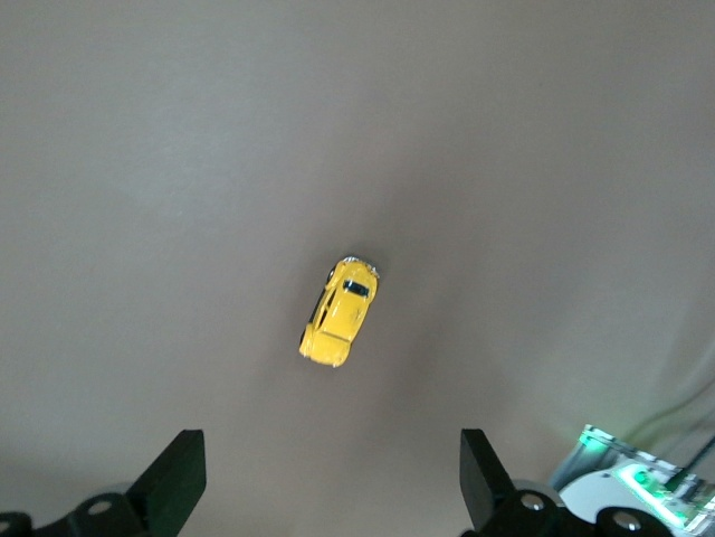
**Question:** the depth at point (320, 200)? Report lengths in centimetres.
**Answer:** 40.3 cm

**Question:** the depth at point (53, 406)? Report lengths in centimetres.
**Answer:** 40.1 cm

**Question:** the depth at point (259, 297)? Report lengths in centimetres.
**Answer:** 41.5 cm

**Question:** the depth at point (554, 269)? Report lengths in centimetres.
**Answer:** 46.6 cm

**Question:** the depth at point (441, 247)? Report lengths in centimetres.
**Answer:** 43.7 cm

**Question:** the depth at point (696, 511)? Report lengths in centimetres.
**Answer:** 57.1 cm

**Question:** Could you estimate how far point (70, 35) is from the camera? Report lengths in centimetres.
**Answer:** 33.7 cm

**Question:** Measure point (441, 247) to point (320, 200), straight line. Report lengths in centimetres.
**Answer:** 13.1 cm

